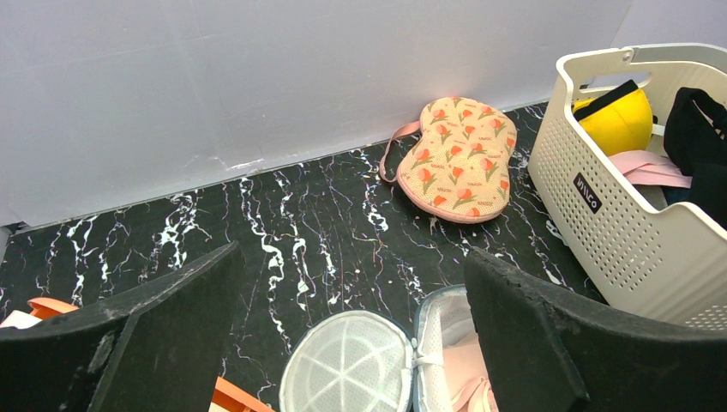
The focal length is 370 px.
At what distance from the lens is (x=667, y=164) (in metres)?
0.478

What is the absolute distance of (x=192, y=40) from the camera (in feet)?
1.695

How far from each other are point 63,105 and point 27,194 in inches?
7.14

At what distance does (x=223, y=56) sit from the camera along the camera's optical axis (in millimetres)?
545

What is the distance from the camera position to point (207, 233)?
58.2 cm

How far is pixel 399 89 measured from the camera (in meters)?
0.685

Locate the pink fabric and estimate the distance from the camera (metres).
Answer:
(466,369), 0.412 metres

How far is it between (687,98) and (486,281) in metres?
0.531

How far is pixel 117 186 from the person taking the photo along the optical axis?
0.625 meters

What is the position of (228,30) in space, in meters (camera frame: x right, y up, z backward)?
(-0.183, 0.255, -0.524)

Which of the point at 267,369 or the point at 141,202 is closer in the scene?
the point at 267,369

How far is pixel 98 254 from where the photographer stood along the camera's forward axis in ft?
1.839

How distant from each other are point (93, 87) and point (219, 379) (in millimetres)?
494

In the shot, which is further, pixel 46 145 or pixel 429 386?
pixel 46 145

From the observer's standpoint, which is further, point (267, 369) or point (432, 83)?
point (432, 83)

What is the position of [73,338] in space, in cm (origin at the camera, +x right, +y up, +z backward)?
(-4.8, -2.2, -6.2)

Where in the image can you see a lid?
(347, 365)

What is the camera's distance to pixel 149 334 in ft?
0.275

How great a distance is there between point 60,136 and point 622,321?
693 mm
